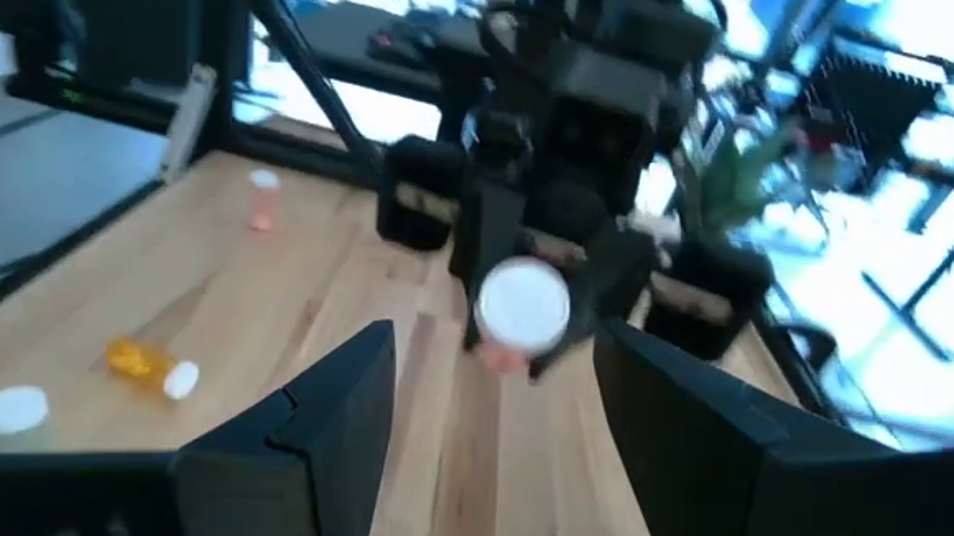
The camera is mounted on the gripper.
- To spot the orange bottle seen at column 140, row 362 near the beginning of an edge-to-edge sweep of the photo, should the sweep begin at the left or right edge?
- left
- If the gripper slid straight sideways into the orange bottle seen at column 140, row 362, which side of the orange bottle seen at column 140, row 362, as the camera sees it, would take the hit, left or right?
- right
